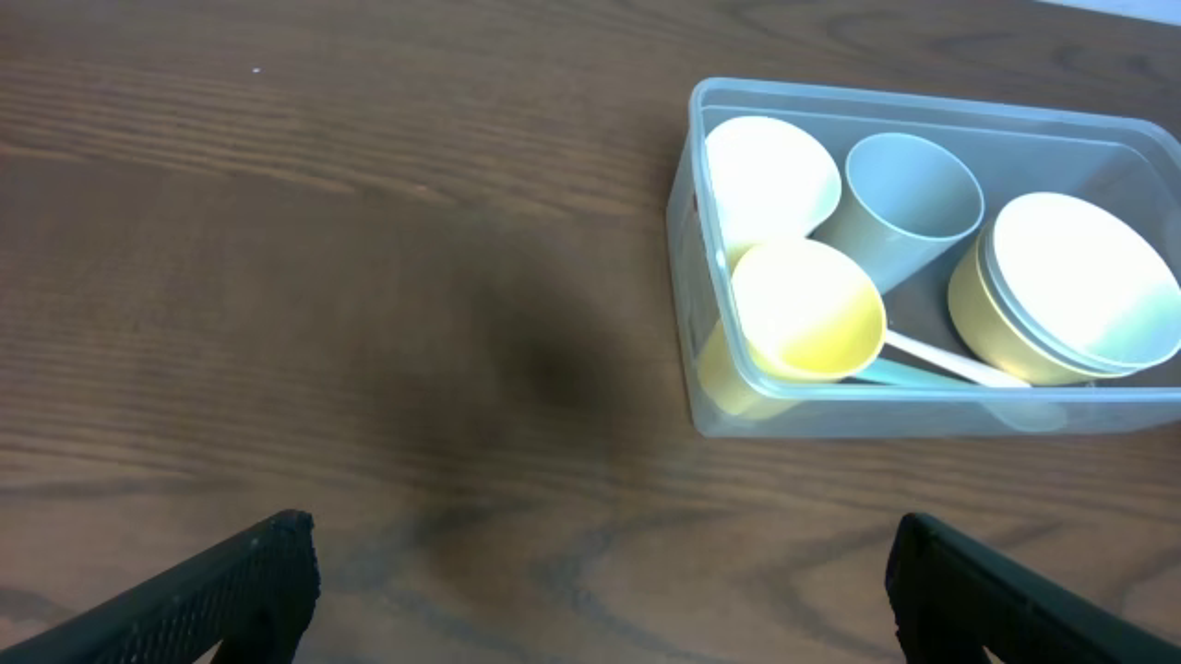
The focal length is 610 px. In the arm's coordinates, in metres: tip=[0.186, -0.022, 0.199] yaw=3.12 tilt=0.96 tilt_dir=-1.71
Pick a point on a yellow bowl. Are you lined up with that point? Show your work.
Yellow bowl: at (1006, 349)
Going straight down, the gripper lands at: (526, 623)
Gap right in the picture: about 0.272 m
Gap up in the picture: about 0.150 m
Picture right, in the arm's axes = (cos(yaw), sin(yaw)) = (cos(3.12), sin(3.12)) = (-1.000, 0.022)
Picture up, in the arm's axes = (-sin(yaw), cos(yaw)) = (-0.022, -1.000)
Move = gap right * picture right + gap up * picture up = 0.272 * (-1.000, 0.022) + 0.150 * (-0.022, -1.000) = (-0.275, -0.144) m
Target = tip + move = (0.186, -0.022) + (-0.275, -0.144) = (-0.089, -0.166) m
Length of the move = sqrt((-0.275)^2 + (-0.144)^2) = 0.310 m
Lined up (within 0.02 m)? 0.310 >= 0.02, so no
